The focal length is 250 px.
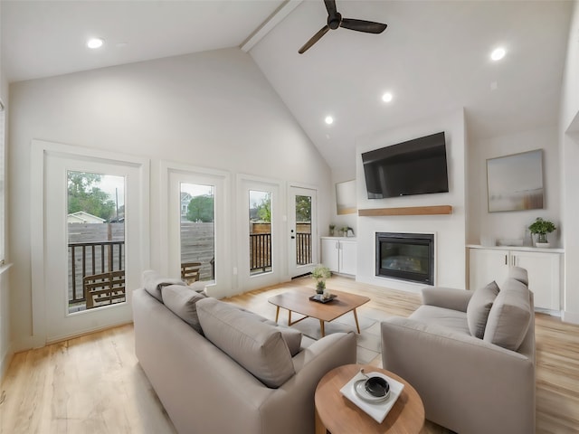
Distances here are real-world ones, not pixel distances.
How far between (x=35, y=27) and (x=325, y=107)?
3.89 m

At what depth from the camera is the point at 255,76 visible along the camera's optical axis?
181 inches

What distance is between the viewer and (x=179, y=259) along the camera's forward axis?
3.55 meters

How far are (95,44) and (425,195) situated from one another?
4652 millimetres

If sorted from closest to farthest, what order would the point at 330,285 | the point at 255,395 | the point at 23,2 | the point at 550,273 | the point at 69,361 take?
the point at 255,395 < the point at 23,2 < the point at 69,361 < the point at 550,273 < the point at 330,285

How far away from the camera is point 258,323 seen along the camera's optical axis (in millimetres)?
1170

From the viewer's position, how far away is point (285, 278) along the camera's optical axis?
16.3 feet

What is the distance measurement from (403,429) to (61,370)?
270cm

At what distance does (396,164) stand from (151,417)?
446 cm

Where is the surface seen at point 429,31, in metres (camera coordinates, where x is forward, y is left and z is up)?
(3.15, -1.74, 2.32)

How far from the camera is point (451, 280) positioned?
152 inches

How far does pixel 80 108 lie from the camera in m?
2.79

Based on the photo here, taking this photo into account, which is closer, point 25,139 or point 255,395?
point 255,395

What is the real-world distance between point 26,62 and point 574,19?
5135 mm

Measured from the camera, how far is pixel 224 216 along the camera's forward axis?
4.04 meters

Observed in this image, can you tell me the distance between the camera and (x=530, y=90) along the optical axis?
10.7ft

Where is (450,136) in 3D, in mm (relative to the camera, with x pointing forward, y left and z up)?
(3879, -2470, 1246)

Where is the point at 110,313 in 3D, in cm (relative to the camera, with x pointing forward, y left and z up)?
(296, 210, -113)

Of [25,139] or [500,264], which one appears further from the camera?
[500,264]

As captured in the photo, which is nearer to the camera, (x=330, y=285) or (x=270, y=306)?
(x=270, y=306)

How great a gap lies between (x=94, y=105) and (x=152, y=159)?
80 centimetres

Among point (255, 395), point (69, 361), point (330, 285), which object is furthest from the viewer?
point (330, 285)

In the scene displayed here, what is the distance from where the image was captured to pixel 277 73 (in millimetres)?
4598
